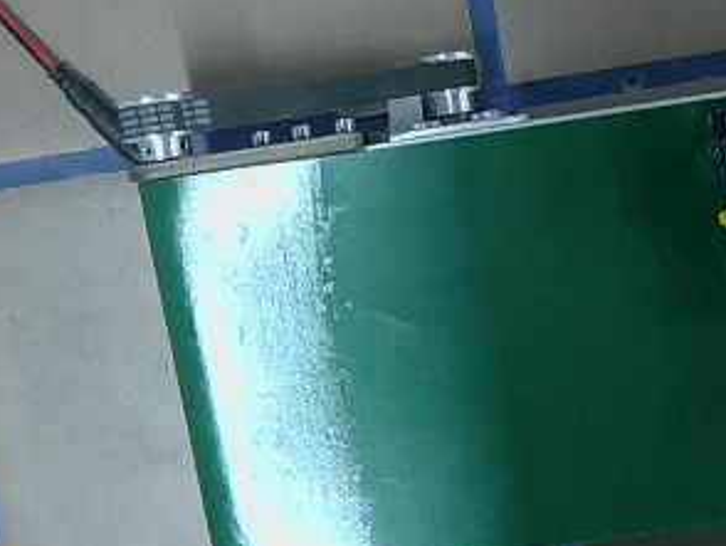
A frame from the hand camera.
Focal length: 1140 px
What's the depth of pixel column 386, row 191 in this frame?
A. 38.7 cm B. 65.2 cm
A.
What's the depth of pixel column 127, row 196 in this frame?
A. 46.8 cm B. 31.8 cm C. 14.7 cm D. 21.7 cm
A.
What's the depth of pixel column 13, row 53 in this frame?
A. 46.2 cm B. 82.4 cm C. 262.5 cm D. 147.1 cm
A.
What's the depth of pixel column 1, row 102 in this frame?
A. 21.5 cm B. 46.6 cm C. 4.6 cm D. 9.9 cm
B.
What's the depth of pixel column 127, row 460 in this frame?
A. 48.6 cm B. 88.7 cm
A.
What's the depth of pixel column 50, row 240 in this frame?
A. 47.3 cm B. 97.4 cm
A.
